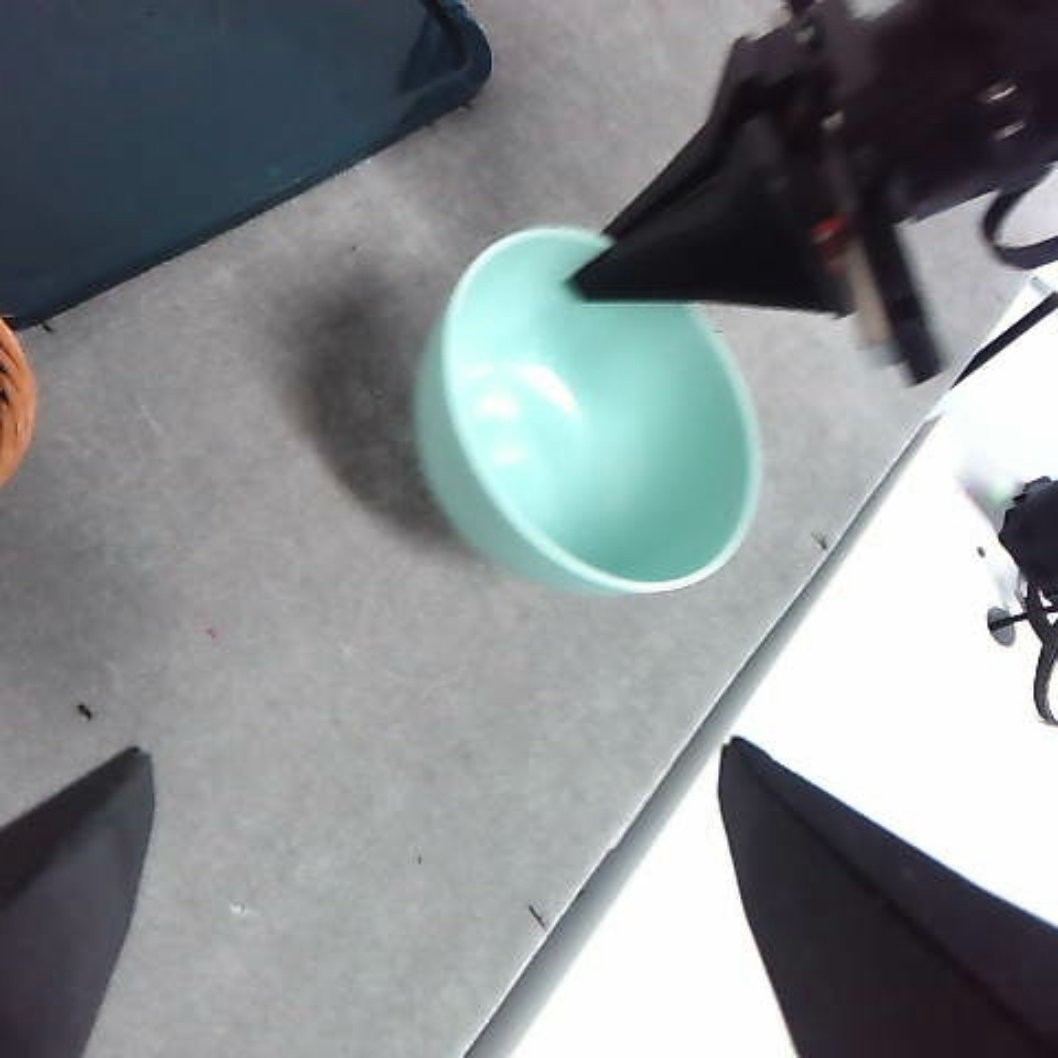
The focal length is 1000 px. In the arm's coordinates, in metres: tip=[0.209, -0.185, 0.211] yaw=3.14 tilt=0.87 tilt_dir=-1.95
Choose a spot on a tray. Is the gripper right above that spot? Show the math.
Tray: at (117, 113)
Spot straight below the gripper: (179, 899)
Gap right in the image ≈ -0.050 m
Gap up in the image ≈ 0.258 m
Image right, in the arm's axes = (cos(yaw), sin(yaw)) = (cos(3.14), sin(3.14)) = (-1.000, 0.002)
Image up, in the arm's axes = (-sin(yaw), cos(yaw)) = (-0.002, -1.000)
Move = gap right * image right + gap up * image up = -0.050 * (-1.000, 0.002) + 0.258 * (-0.002, -1.000) = (0.049, -0.258) m
New position = tip + move = (0.209, -0.185) + (0.049, -0.258) = (0.258, -0.443) m
Distance to move = sqrt(0.049^2 + (-0.258)^2) = 0.263 m
Lined up (within 0.02 m)? 0.263 >= 0.02, so no
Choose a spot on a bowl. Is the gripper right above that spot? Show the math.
Bowl: at (589, 411)
Spot straight below the gripper: (179, 899)
Gap right in the image ≈ 0.127 m
Gap up in the image ≈ 0.171 m
Image right, in the arm's axes = (cos(yaw), sin(yaw)) = (cos(3.14), sin(3.14)) = (-1.000, 0.002)
Image up, in the arm's axes = (-sin(yaw), cos(yaw)) = (-0.002, -1.000)
Move = gap right * image right + gap up * image up = 0.127 * (-1.000, 0.002) + 0.171 * (-0.002, -1.000) = (-0.127, -0.171) m
New position = tip + move = (0.209, -0.185) + (-0.127, -0.171) = (0.082, -0.356) m
Distance to move = sqrt((-0.127)^2 + (-0.171)^2) = 0.213 m
Lined up (within 0.02 m)? 0.213 >= 0.02, so no
